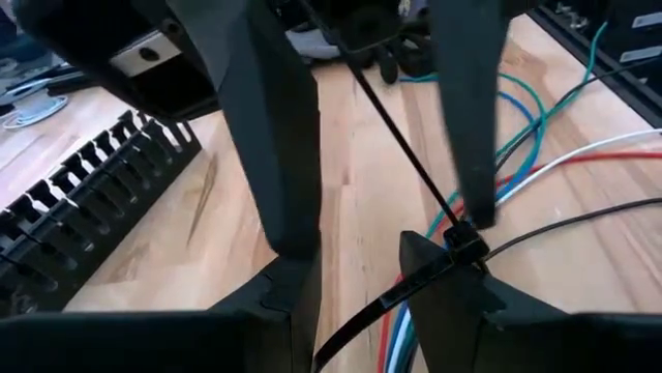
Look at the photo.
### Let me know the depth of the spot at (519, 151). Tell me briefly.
Somewhere near 0.214 m.

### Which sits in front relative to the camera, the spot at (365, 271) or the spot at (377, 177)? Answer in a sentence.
I'd say the spot at (365, 271).

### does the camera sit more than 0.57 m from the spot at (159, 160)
No.

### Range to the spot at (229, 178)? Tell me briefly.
Close to 0.264 m.

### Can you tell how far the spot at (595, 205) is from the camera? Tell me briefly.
About 0.175 m from the camera.

